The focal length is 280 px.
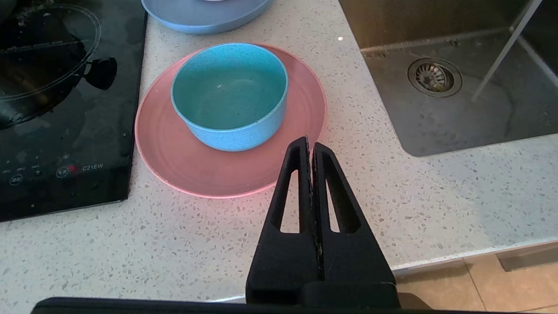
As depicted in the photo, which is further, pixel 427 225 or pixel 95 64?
pixel 95 64

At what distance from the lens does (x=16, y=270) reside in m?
0.218

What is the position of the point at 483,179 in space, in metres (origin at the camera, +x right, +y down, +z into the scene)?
(0.178, 0.016, 0.248)

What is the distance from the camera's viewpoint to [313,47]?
32.6cm

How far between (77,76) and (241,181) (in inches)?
9.25

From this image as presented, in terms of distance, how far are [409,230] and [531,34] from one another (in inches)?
23.97

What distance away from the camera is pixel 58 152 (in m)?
0.260

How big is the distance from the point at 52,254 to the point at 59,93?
0.173 metres

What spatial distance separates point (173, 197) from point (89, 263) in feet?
0.258

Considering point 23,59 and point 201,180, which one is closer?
point 201,180

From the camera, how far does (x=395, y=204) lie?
236 mm

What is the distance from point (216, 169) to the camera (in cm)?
23.8

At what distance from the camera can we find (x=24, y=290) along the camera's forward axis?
0.690 feet

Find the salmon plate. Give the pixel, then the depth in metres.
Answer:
(196,165), 0.238 metres

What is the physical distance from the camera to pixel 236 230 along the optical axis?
0.228 metres

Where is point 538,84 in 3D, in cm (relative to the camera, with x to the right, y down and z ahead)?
(49.3, -14.7, 53.8)

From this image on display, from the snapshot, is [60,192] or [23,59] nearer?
[60,192]

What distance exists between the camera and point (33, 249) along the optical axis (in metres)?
0.225
